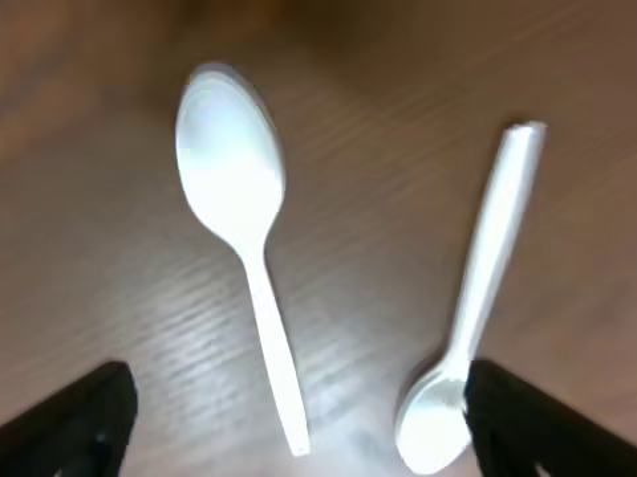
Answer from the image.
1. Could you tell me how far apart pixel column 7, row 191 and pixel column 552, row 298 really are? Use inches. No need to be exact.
The real-world distance between pixel column 7, row 191 and pixel column 552, row 298 is approximately 9 in.
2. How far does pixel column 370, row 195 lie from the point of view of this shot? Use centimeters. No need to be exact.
Pixel column 370, row 195 appears at a camera distance of 16 cm.
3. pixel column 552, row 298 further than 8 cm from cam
yes
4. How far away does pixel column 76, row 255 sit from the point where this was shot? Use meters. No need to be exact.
In camera coordinates, pixel column 76, row 255 has a depth of 0.16 m.
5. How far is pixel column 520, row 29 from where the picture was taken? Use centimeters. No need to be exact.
The range from the camera to pixel column 520, row 29 is 15 cm.
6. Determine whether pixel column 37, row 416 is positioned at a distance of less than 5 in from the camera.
yes
